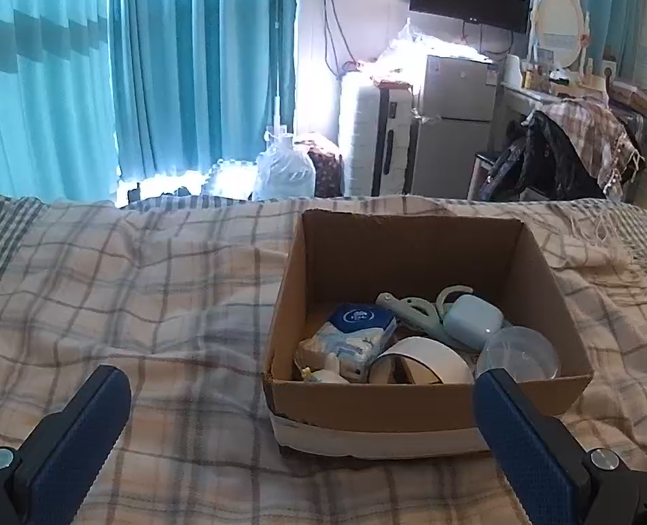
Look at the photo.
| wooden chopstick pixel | Wooden chopstick not found. |
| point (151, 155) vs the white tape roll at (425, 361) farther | point (151, 155) |
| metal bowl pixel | Not in the image. |
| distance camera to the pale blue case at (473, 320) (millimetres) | 329 |
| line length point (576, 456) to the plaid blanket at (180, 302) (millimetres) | 422 |
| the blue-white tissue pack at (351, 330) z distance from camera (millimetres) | 336 |
